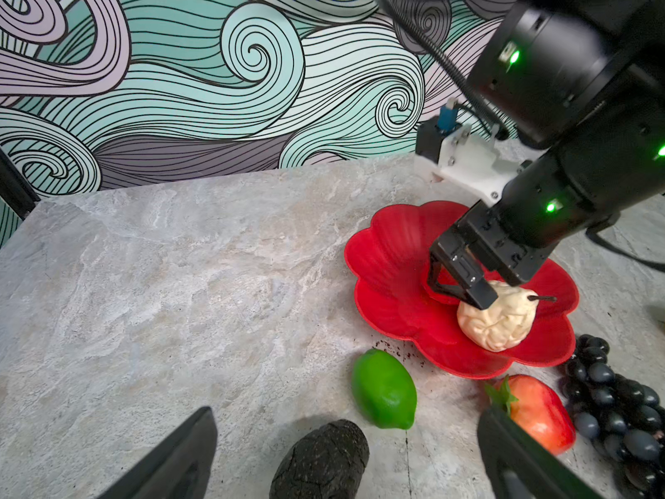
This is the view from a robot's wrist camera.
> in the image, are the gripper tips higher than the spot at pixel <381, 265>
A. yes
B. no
B
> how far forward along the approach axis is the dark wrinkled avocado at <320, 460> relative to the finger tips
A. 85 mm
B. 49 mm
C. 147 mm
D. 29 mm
B
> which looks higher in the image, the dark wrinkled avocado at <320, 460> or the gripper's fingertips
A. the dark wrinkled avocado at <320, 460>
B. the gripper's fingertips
B
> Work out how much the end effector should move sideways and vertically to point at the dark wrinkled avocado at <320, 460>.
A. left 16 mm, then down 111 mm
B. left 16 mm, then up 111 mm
A
